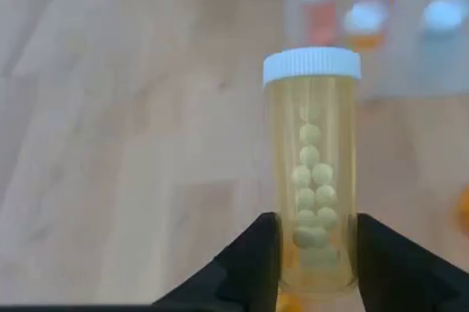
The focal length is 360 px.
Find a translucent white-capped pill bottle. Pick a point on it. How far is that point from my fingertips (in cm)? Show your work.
Where the fingertips would meet: pixel (318, 232), depth ≈ 11.0 cm
Translucent white-capped pill bottle: pixel (312, 74), depth ≈ 9.0 cm
Ahead = object depth − fingertip depth = 9.0 − 11.0 = -2.0 cm
Right of the fingertips ≈ -0.3 cm
Down from the fingertips ≈ -4.2 cm
Total distance = √(ahead² + right² + down²) = √((-2.0)² + (-0.3)² + (-4.2)²) = 4.7 cm
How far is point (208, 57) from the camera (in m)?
0.334
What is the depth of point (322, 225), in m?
0.094
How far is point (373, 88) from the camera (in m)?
0.283
